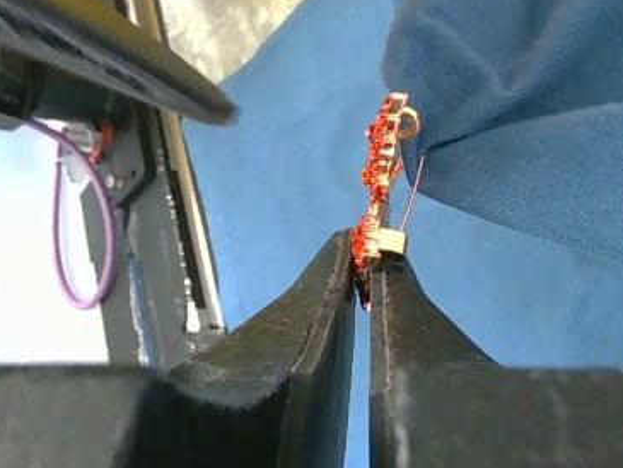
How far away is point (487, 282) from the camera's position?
0.279 meters

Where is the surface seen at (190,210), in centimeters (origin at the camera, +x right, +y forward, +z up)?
(-8.3, 47.9, 1.7)

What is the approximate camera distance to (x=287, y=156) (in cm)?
38.4

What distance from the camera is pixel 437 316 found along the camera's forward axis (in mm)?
97

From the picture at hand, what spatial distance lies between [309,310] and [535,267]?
183 mm

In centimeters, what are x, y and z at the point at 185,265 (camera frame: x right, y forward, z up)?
(-8.3, 46.8, -2.0)

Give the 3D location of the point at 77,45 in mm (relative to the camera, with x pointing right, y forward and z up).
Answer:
(-38, 113, 31)

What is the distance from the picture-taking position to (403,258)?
127mm

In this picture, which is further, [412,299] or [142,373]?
[412,299]

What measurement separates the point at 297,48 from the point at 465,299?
7.09 inches

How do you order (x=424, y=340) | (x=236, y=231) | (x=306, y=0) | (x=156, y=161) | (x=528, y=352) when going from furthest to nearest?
(x=156, y=161)
(x=236, y=231)
(x=306, y=0)
(x=528, y=352)
(x=424, y=340)

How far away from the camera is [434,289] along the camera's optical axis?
30.0cm

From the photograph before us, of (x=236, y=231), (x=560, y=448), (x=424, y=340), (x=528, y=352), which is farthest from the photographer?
(x=236, y=231)

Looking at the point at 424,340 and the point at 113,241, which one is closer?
the point at 424,340

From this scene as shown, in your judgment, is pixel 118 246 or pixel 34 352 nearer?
pixel 118 246

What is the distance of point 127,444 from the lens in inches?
1.35

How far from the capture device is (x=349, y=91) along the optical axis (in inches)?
13.66

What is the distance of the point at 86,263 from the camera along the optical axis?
1.903 ft

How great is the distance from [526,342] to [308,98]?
0.601 feet

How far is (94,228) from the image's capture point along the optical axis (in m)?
0.567

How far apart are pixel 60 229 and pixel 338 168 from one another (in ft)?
1.188

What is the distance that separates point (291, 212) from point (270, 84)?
81mm

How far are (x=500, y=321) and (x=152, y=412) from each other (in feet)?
0.830
